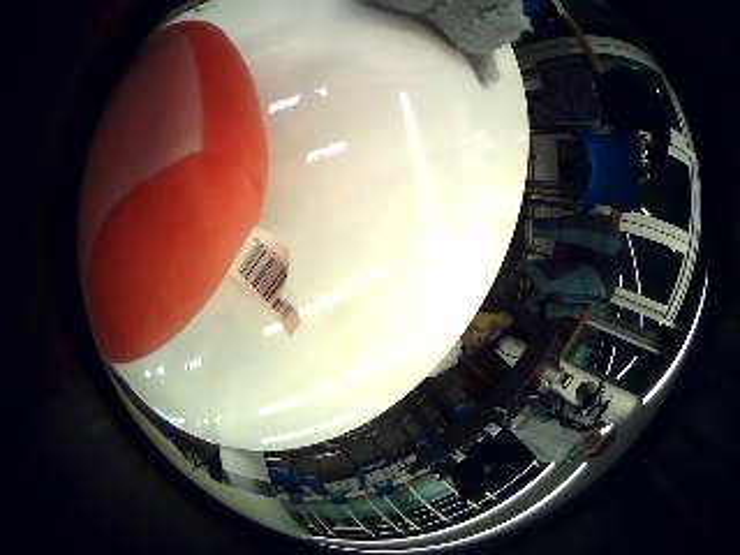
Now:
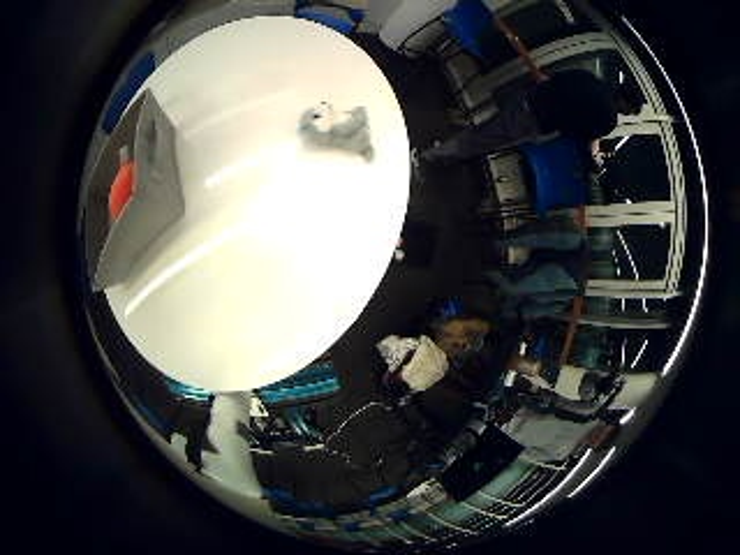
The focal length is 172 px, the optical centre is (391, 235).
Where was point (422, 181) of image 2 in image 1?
hidden
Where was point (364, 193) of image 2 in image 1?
[480, 144]
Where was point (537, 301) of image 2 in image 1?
[561, 300]
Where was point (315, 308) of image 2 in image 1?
[363, 388]
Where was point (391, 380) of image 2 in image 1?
hidden
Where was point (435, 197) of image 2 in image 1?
hidden
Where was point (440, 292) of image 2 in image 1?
hidden
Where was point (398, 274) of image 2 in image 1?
hidden
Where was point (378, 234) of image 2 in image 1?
[491, 239]
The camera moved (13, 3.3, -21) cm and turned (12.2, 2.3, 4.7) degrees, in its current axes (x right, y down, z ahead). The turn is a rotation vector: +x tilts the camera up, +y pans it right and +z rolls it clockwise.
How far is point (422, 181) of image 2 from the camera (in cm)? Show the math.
Match in image 1: hidden, so can't triangulate
Depth by eye ~ 138.5 cm
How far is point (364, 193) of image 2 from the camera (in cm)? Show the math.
Match in image 1: (480, 144)
Lens distortion: too large to triangulate
Depth by eye ~ 36.5 cm
